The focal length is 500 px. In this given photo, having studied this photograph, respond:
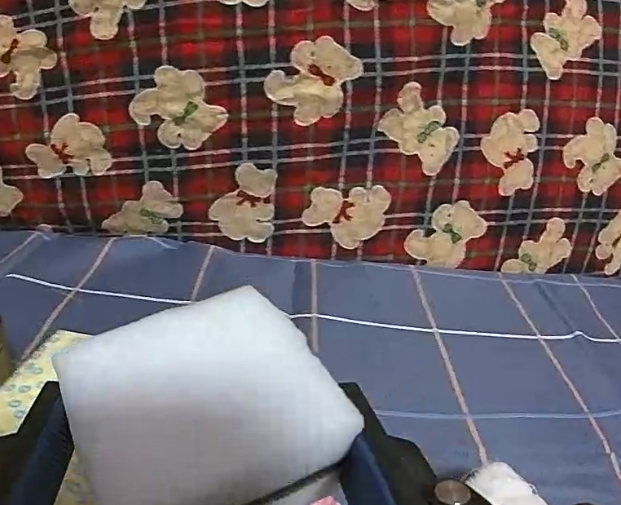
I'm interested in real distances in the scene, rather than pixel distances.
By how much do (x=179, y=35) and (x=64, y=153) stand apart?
14.1 cm

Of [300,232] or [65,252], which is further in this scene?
[300,232]

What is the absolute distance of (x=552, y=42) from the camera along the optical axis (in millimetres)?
378

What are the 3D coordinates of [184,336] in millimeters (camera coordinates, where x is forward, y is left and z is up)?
(112, 29, -19)

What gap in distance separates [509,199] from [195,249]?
287mm

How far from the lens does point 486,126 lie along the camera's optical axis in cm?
40.9

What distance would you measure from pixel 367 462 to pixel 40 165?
1.314ft

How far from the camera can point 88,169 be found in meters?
0.393

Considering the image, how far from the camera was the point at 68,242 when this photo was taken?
0.406 metres

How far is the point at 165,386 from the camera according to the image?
3.93 inches

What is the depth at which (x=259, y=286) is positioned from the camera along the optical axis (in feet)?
1.245

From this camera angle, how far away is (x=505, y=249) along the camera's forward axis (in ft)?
1.503

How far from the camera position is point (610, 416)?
0.273 metres

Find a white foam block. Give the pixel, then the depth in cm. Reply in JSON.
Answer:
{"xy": [201, 402], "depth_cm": 9.7}

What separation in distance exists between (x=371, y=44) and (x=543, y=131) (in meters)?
0.176

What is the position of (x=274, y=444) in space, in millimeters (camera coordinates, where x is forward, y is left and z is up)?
(91, 6, -37)

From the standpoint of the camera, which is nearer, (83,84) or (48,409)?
(48,409)
